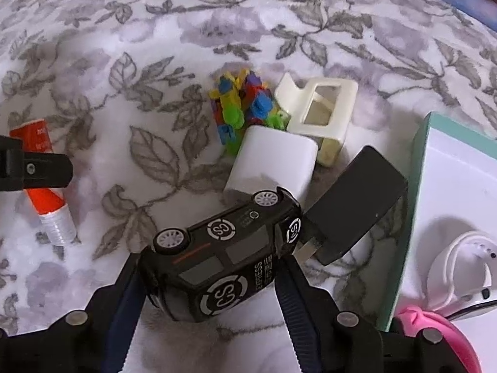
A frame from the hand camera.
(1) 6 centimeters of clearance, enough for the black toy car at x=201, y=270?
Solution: yes
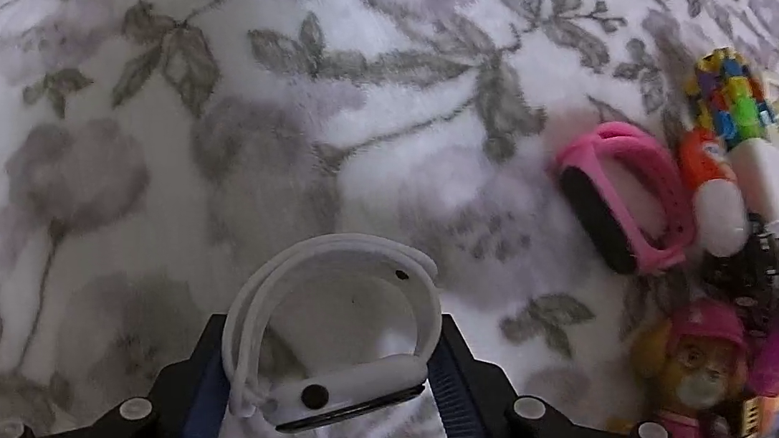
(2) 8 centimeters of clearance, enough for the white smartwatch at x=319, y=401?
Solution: yes
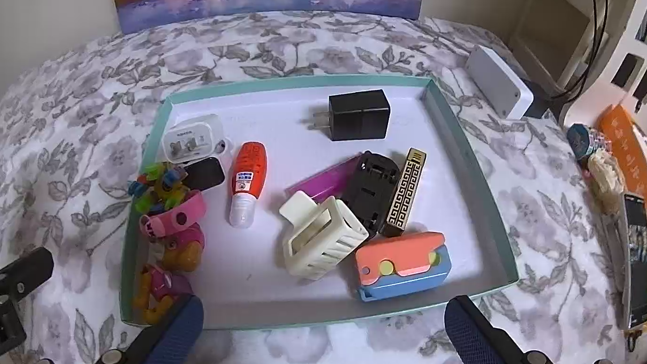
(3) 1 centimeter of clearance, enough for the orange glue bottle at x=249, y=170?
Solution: no
